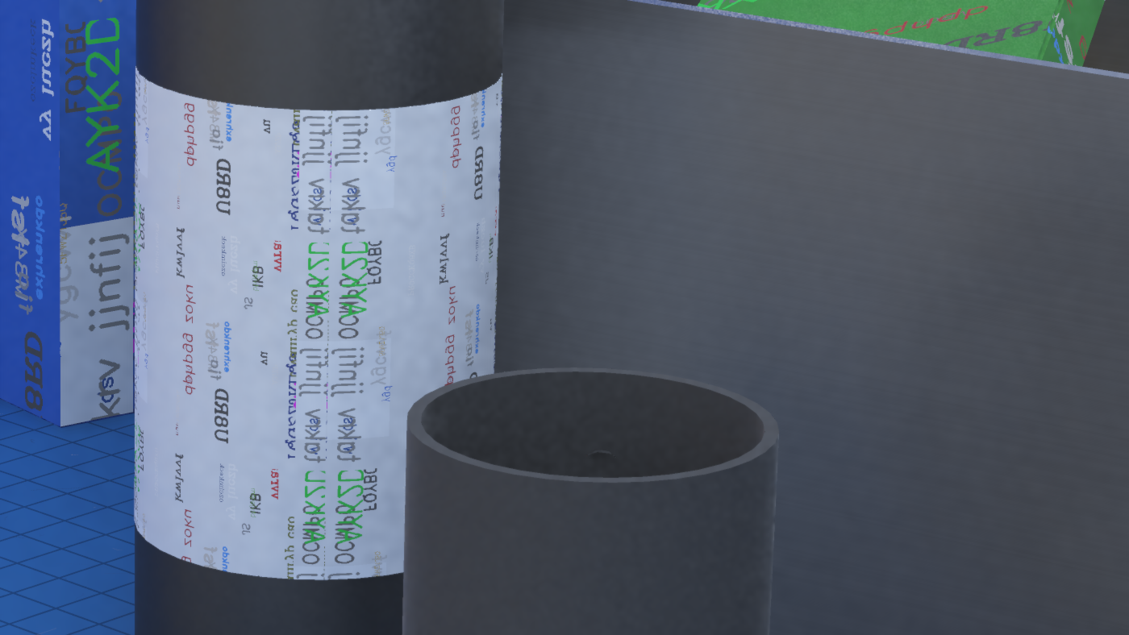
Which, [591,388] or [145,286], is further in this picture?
[145,286]

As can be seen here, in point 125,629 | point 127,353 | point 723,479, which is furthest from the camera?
point 127,353

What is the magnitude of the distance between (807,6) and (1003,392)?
220 millimetres

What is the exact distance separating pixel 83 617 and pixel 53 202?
174 millimetres

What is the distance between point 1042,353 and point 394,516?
0.158 meters

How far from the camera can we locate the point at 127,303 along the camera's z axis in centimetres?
124.1

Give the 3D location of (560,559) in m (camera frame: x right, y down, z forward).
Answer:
(-0.001, 0.049, 0.856)

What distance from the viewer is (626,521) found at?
85.4cm

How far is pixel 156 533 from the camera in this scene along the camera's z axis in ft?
3.352

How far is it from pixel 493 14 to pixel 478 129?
0.090 feet

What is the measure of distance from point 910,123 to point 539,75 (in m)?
0.103

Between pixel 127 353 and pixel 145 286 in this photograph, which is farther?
pixel 127 353

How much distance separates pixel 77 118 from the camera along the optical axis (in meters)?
1.214

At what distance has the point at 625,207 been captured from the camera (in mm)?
1041

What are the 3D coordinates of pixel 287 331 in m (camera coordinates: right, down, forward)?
(-0.065, 0.003, 0.987)

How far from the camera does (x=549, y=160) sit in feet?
3.445

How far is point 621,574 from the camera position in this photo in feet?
2.811

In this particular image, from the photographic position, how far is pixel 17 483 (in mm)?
1189

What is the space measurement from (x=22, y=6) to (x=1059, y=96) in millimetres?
367

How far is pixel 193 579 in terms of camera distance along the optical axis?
1.014 m

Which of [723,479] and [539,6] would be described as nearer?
[723,479]

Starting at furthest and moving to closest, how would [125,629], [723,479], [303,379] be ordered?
[125,629] > [303,379] > [723,479]

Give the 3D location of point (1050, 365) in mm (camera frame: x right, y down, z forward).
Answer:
(114, 11, 990)
